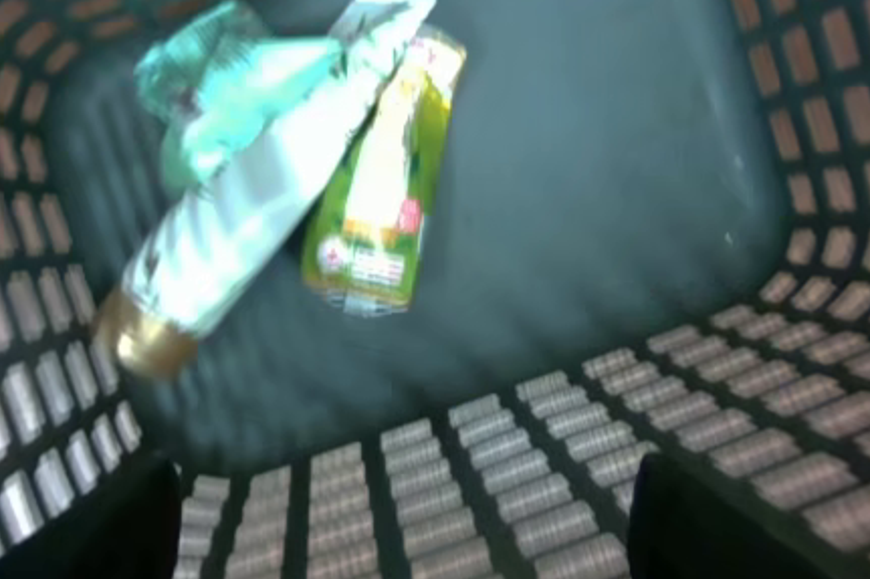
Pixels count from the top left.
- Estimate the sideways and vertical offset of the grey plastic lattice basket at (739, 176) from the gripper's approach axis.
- Move the gripper 7 in right and 2 in down.
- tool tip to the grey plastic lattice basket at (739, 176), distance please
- It's 13 in.
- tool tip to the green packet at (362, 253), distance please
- It's 8 in.
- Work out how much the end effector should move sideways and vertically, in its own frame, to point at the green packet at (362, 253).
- To center the green packet at (362, 253) on the tool axis, the gripper moves 1 in left and 2 in down.
